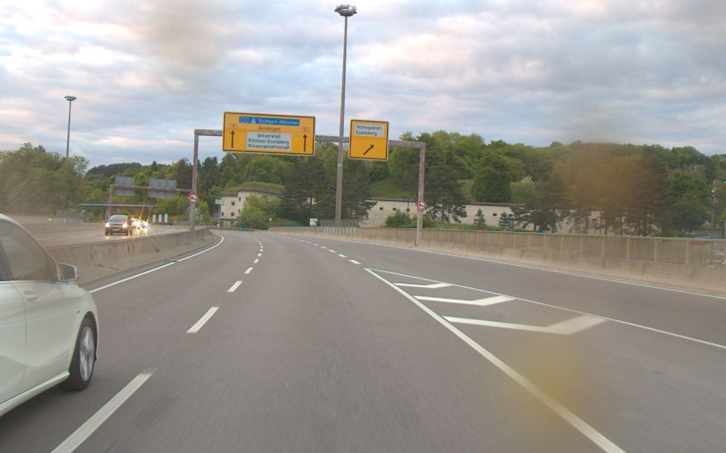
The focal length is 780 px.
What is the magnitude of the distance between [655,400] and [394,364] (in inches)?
106

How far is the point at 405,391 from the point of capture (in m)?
7.11

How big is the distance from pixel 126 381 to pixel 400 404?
105 inches

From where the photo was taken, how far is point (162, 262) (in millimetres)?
26426

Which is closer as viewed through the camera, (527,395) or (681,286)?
(527,395)

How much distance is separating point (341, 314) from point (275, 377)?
521cm

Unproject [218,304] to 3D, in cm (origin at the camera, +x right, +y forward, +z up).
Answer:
(-264, 1414, -135)

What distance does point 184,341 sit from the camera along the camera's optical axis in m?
9.91

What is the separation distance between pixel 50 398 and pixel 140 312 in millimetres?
6805

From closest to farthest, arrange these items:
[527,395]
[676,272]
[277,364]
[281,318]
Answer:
[527,395], [277,364], [281,318], [676,272]

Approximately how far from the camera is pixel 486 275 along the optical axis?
76.5 feet

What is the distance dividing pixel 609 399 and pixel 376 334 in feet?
13.9

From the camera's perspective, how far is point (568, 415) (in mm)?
6419

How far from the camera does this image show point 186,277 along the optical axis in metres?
20.0

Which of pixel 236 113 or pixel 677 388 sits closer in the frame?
pixel 677 388

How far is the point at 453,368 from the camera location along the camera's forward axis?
27.3 ft

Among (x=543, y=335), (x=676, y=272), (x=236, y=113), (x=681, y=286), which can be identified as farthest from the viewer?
(x=236, y=113)

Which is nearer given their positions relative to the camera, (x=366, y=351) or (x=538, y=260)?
(x=366, y=351)

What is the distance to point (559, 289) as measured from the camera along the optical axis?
60.5 ft

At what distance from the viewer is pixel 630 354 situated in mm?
9383

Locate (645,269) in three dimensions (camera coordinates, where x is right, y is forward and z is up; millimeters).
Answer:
(8218, 22904, -1196)

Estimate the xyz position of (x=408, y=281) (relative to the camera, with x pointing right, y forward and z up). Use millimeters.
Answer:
(1170, 19956, -1339)

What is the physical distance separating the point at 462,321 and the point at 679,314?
13.5 ft
